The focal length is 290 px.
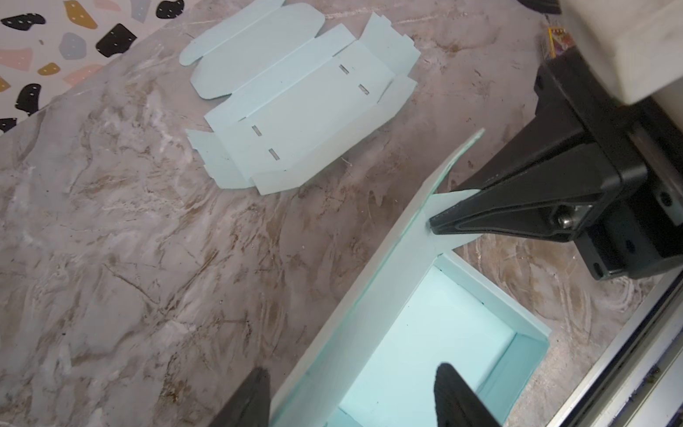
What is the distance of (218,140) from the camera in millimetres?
379

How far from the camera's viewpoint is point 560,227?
0.504 feet

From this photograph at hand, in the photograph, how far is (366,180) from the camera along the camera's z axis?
34.9 centimetres

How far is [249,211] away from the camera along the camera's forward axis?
355mm

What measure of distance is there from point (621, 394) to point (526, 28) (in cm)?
40.8

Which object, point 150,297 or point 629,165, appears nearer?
point 629,165

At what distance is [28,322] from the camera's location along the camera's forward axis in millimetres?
343

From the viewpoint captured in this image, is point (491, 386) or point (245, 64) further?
point (245, 64)

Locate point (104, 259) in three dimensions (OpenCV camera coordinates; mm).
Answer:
(-280, 50, 359)

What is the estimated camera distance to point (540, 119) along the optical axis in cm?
13.9

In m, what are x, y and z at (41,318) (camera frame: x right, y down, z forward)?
(-0.338, 0.110, 0.343)

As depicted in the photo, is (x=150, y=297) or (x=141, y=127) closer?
(x=150, y=297)

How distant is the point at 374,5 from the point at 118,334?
20.55 inches

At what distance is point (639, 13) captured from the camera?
6.6 cm

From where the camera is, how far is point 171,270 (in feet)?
1.125

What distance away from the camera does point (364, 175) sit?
352mm

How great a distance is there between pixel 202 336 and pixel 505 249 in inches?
12.90

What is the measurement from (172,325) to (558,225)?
356 millimetres

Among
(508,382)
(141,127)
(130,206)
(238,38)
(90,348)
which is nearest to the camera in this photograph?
(508,382)

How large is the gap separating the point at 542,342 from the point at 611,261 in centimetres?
13.0

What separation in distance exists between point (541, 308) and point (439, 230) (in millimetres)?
189

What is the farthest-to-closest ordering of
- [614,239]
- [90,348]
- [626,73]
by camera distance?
[90,348] > [614,239] > [626,73]

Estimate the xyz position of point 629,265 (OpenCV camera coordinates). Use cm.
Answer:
(13.8, 2.3, 13.7)
